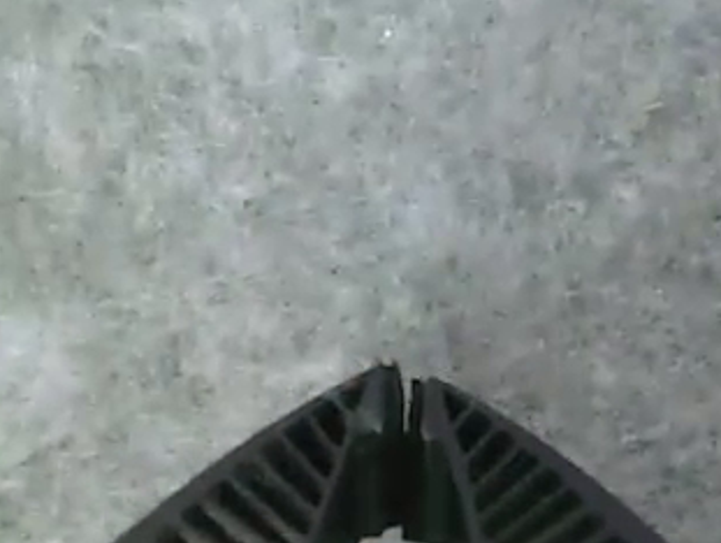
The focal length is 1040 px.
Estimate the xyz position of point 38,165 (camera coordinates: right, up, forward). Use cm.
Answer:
(-4.4, 1.5, 14.9)

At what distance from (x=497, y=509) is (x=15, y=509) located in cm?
7.2

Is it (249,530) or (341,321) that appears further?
(341,321)

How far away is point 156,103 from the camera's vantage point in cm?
14.8

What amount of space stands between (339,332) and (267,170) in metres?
0.025

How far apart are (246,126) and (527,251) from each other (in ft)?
0.139

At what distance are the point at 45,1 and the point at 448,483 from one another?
89 mm

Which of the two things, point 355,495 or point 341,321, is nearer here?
point 355,495

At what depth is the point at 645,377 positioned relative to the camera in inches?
5.37

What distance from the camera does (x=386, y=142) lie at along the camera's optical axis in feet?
0.471

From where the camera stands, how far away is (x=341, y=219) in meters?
0.143

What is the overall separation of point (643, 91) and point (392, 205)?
0.124 ft

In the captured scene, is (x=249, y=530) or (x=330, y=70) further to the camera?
(x=330, y=70)

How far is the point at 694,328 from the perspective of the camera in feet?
0.446

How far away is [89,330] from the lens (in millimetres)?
146

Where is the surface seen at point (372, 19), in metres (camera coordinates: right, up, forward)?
(0.002, 0.035, 0.146)

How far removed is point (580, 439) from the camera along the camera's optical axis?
0.449 ft

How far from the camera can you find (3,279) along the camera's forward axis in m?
0.148

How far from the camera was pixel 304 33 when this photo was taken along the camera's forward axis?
0.147 metres

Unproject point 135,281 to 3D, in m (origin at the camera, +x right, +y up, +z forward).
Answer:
(-0.030, -0.001, 0.146)

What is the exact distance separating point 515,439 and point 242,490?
3.0 centimetres
